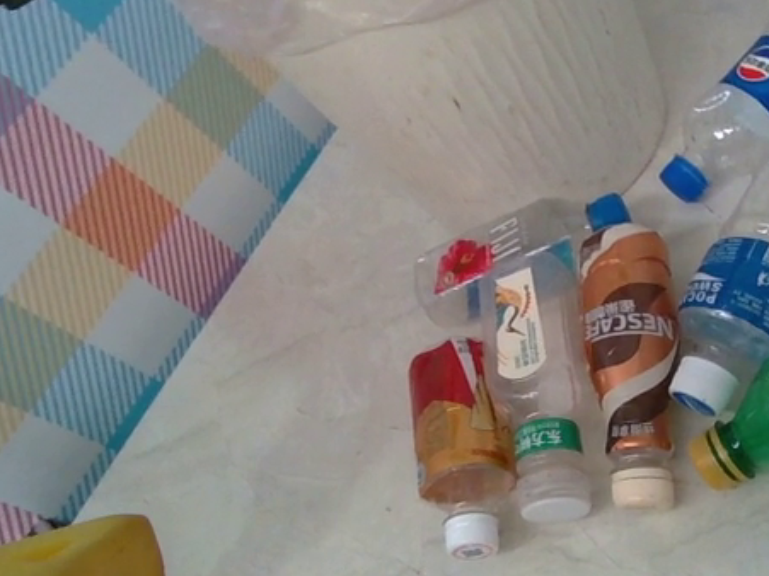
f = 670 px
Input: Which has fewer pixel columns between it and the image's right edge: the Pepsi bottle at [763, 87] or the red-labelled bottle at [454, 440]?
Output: the Pepsi bottle
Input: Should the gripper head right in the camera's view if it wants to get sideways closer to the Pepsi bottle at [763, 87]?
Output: yes
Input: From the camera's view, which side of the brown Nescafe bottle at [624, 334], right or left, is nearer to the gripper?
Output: left
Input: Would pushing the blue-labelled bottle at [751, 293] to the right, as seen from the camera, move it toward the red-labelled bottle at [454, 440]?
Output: no
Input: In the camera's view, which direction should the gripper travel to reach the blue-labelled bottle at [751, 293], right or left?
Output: right
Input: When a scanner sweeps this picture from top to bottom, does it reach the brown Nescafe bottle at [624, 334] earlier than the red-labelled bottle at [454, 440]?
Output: yes
